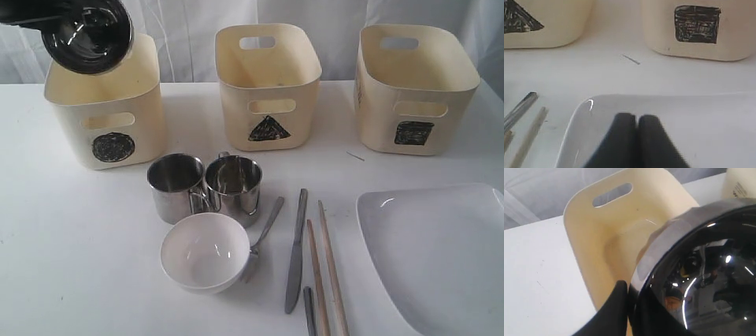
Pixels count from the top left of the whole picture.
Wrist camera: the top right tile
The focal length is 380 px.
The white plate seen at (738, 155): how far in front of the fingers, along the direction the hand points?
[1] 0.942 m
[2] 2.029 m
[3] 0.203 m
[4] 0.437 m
3
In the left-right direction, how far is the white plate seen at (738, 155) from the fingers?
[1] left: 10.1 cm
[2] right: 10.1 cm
2
